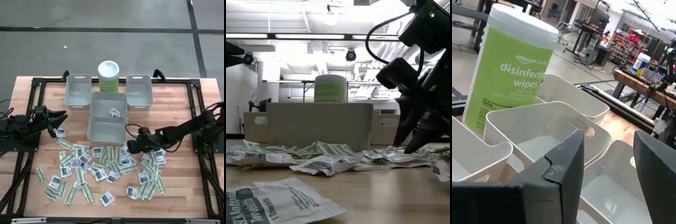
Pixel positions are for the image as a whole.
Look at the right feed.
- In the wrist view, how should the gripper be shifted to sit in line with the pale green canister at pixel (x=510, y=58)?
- The horizontal and vertical correction to target the pale green canister at pixel (x=510, y=58) is 12.6 cm to the left and 1.5 cm up.
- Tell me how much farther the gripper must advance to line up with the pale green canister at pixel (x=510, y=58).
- Depth-wise, along the approach, the pale green canister at pixel (x=510, y=58) lies in front of the fingers by 21.3 cm.
